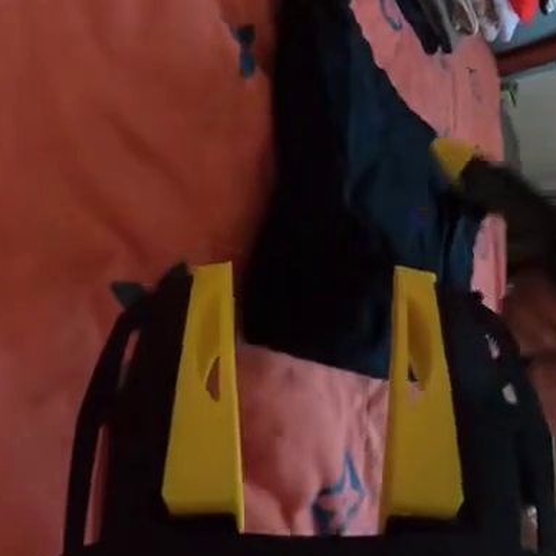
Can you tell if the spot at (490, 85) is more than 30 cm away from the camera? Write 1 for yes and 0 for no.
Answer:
1
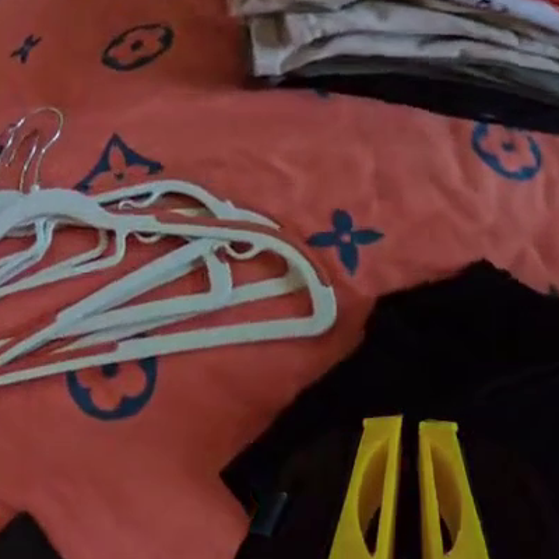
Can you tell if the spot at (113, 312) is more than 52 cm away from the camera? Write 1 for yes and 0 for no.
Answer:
0
